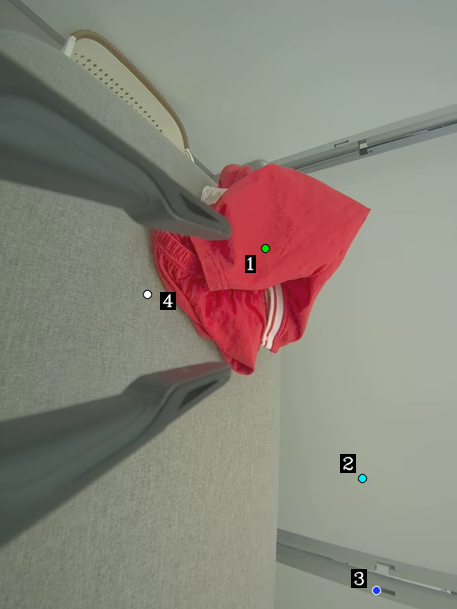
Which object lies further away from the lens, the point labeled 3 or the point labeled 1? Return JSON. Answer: {"value": "point labeled 3"}
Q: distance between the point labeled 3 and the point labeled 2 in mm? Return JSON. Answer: {"value_mm": 214}
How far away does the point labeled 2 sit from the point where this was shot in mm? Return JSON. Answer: {"value_mm": 680}
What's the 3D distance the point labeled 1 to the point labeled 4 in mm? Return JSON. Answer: {"value_mm": 121}
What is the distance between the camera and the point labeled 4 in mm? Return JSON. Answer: {"value_mm": 285}
